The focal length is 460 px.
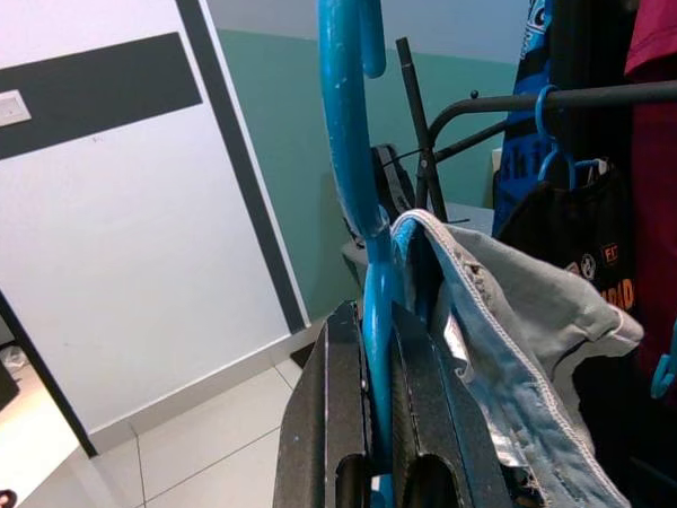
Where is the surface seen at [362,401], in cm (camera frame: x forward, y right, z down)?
(7.4, 0.4, 2.4)

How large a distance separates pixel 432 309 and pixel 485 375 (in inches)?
0.94

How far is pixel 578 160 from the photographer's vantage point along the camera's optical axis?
0.474 meters

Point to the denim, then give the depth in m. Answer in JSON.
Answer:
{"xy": [510, 364], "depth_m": 0.128}

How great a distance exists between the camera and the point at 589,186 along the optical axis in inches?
18.40

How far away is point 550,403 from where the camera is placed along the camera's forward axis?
0.411 ft

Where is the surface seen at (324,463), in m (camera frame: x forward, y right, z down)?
(0.066, -0.002, 0.030)

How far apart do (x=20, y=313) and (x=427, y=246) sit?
1454 mm

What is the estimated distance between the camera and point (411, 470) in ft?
0.218

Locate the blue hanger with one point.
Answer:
(366, 216)

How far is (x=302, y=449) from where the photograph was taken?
68 millimetres

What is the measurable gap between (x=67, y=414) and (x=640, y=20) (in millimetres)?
1610

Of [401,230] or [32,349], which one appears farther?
[32,349]

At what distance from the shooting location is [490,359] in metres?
0.130

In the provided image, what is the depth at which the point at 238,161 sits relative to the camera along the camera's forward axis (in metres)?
1.429

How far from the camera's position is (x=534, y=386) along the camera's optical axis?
0.127 meters

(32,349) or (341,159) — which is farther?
(32,349)

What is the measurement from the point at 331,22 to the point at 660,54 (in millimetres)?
470

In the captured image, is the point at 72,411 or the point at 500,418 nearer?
the point at 500,418
